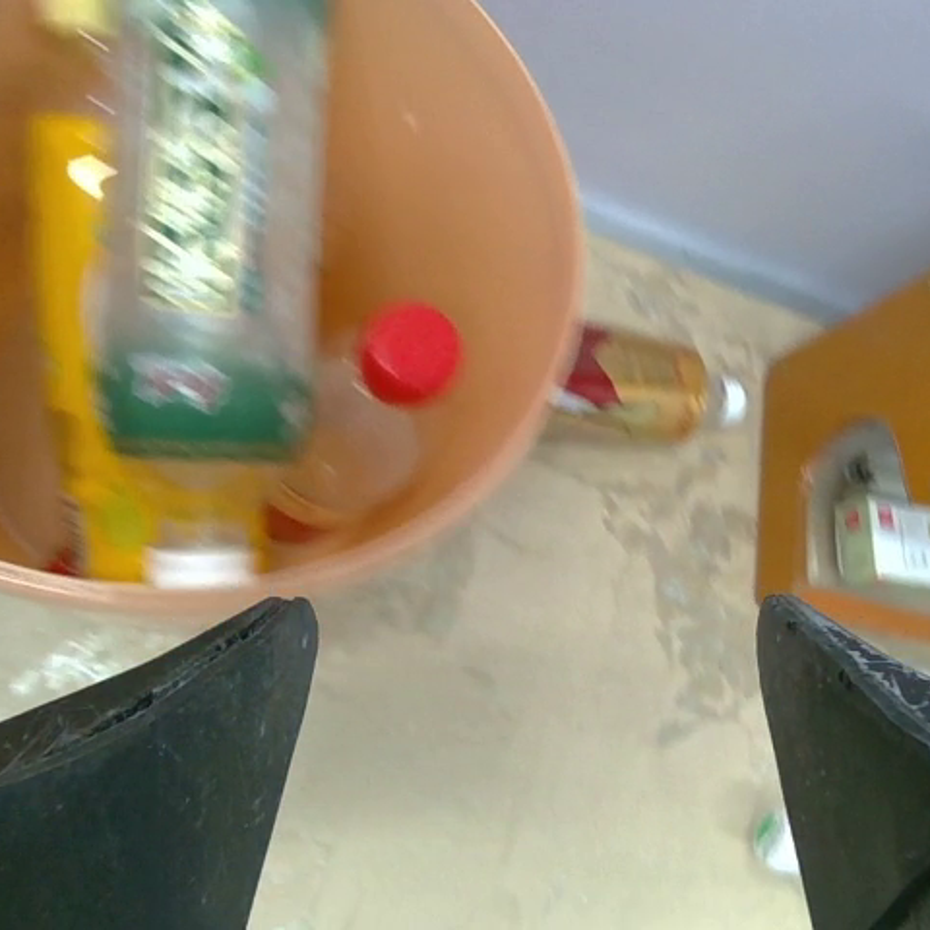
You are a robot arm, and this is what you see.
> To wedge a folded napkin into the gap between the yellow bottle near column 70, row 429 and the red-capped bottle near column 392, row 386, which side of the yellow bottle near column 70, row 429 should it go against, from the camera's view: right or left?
Right
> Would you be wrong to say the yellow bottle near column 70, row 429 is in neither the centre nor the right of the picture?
No
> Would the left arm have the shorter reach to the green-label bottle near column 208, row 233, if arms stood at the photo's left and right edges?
Yes
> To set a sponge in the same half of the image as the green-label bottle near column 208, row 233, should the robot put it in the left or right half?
Left
